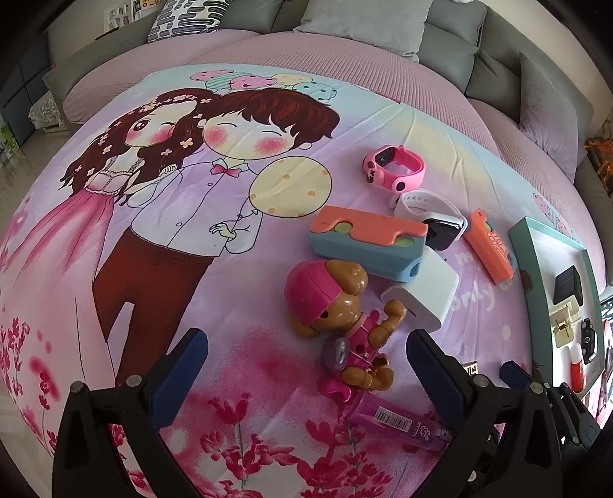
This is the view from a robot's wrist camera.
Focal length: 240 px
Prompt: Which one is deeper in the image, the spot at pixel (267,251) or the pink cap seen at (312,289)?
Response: That's the spot at pixel (267,251).

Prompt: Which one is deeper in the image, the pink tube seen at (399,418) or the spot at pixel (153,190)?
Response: That's the spot at pixel (153,190).

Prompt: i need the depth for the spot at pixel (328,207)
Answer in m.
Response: Its depth is about 0.151 m.

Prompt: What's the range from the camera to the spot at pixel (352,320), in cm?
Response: I'd estimate 11.2 cm.

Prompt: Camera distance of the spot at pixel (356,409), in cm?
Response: Somewhere near 10.8 cm.

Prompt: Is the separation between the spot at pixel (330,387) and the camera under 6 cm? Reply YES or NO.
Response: NO.

